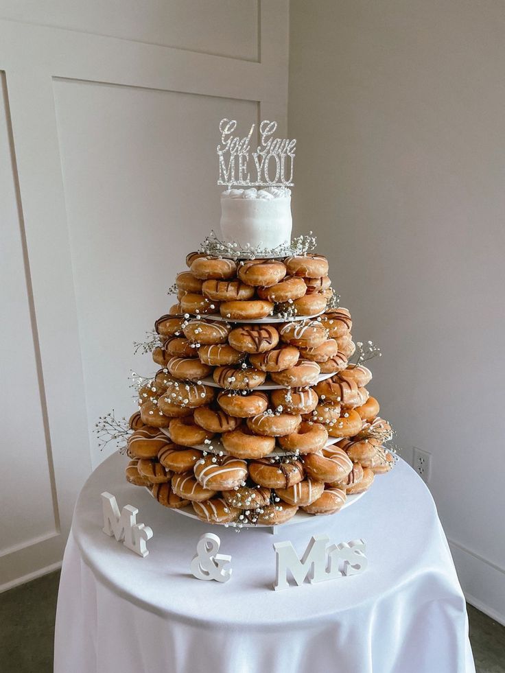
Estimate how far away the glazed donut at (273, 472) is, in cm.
106.9
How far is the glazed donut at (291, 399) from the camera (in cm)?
109.7
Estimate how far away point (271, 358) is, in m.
1.079
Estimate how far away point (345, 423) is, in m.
1.167
